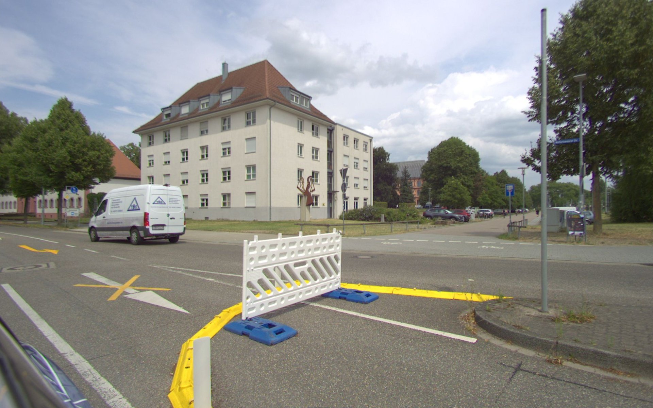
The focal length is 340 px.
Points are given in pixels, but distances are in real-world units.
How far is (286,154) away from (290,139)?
175 centimetres

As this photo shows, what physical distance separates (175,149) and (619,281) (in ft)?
141

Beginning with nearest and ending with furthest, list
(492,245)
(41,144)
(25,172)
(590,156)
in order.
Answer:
1. (492,245)
2. (590,156)
3. (41,144)
4. (25,172)

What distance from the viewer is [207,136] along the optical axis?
1505 inches

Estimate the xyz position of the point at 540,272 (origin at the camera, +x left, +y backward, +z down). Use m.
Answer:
(-5.01, -7.76, 1.54)

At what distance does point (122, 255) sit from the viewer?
37.0 ft

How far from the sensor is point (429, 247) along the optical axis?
13.1 meters

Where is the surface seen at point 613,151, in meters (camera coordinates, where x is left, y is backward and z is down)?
(-14.28, -16.59, -2.44)

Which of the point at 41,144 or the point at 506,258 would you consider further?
the point at 41,144

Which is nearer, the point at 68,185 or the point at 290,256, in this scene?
the point at 290,256

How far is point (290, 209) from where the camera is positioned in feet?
118

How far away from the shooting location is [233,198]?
35.7 meters

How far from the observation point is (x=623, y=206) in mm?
34447

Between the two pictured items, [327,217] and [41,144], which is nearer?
[41,144]

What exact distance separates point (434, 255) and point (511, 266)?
252 cm

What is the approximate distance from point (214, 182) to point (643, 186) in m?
44.1

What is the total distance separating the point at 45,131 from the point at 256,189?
18.5m

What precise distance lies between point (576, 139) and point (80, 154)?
3522 cm

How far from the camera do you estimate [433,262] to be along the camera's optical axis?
9.17 metres

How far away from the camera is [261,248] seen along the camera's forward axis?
14.1 metres

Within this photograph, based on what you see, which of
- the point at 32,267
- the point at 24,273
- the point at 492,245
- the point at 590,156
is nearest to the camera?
the point at 24,273

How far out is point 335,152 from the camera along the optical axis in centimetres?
4384

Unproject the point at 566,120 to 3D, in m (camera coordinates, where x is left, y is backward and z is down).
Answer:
(-11.89, -16.47, -3.89)
